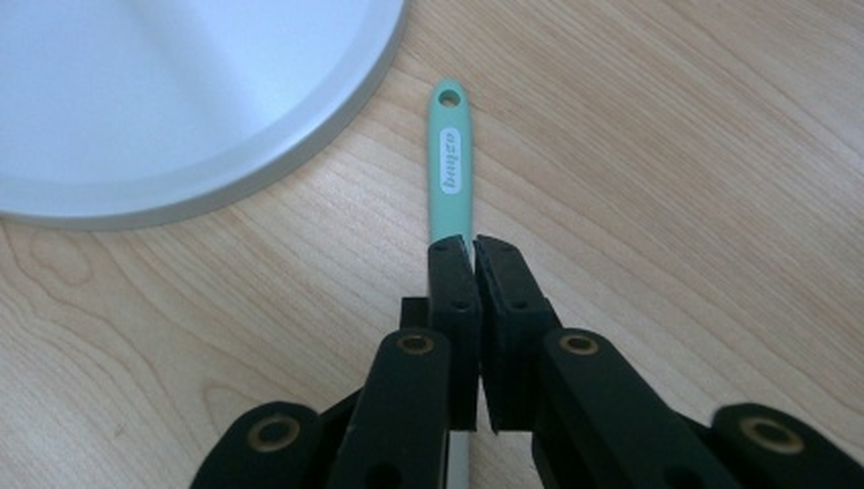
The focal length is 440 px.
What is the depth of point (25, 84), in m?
0.147
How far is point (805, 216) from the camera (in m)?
0.155
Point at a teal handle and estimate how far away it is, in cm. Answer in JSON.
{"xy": [449, 137], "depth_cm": 15.2}
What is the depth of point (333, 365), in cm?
13.8
